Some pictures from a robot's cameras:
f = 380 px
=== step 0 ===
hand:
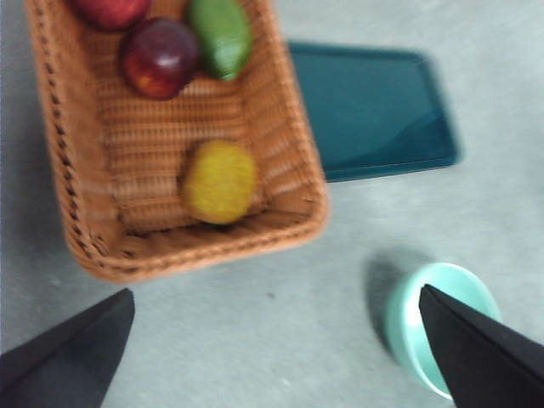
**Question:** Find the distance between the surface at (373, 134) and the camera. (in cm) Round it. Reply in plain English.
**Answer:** Estimated at 45 centimeters.

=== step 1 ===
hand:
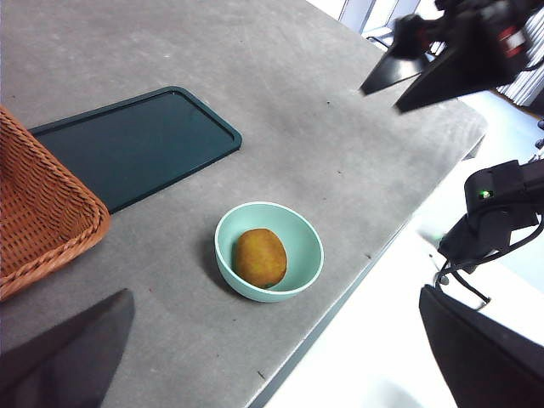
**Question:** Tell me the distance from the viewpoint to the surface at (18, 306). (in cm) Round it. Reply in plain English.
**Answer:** Close to 35 centimeters.

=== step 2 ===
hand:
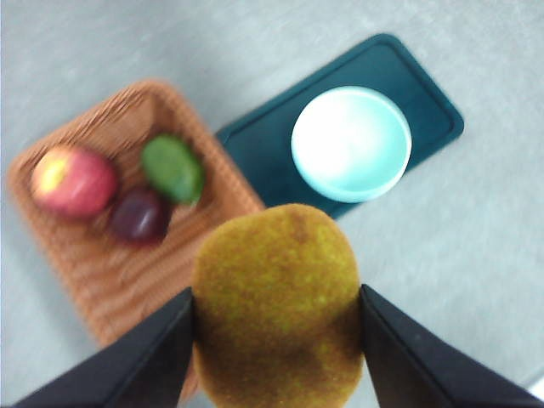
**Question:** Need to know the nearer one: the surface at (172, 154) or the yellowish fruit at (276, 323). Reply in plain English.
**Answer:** The yellowish fruit at (276, 323) is nearer.

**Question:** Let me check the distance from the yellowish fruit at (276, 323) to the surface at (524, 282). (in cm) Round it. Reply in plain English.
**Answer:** Just about 43 centimeters.

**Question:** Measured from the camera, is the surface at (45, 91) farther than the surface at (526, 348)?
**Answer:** yes

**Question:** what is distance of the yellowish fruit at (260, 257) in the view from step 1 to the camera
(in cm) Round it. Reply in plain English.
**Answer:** I'd estimate 41 centimeters.

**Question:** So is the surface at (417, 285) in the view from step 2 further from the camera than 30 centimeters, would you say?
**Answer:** yes

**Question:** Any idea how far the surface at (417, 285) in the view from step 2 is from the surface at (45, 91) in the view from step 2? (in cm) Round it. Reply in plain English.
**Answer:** Approximately 50 centimeters.

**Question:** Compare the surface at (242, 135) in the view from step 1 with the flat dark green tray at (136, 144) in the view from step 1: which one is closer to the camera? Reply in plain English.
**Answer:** Pretty sure it's the flat dark green tray at (136, 144) in the view from step 1.

